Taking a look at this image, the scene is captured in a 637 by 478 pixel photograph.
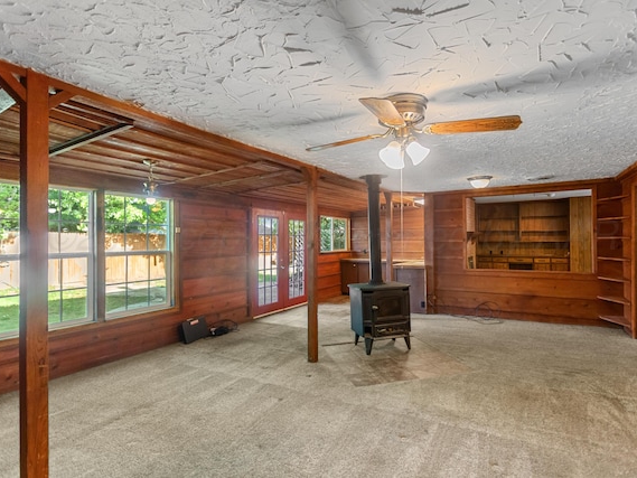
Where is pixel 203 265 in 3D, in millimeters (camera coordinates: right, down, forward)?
(-1792, 419, 5489)

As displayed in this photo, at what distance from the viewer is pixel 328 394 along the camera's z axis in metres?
3.12

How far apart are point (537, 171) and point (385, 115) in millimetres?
3674

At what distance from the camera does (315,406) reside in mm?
2886

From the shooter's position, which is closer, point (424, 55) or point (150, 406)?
point (424, 55)

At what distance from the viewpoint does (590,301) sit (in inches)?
210

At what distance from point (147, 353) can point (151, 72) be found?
3807 mm

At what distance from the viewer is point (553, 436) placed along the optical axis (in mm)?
2329

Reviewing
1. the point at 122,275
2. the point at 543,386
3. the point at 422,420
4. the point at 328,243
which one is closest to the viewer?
the point at 422,420

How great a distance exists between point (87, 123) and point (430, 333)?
15.6ft

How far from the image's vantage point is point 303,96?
213 cm

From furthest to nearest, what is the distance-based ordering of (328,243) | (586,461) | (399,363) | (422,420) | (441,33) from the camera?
(328,243) → (399,363) → (422,420) → (586,461) → (441,33)

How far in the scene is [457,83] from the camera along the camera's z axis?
1918 mm

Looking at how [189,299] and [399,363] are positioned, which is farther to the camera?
[189,299]

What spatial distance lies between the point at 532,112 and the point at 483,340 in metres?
3.28

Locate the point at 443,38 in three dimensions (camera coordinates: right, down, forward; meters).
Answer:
(0.55, -0.88, 1.49)

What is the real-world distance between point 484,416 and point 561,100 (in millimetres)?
2321

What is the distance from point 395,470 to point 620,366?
313 centimetres

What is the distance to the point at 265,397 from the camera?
3.09 metres

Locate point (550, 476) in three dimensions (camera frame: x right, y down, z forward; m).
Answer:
(1.33, 1.36, 1.93)

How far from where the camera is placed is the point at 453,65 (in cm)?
172

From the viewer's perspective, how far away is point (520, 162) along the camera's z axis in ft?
13.1

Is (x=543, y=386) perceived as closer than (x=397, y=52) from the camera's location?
No
